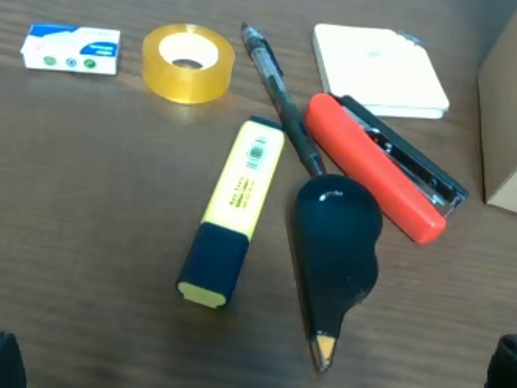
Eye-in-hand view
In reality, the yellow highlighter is 2.4 centimeters wide.
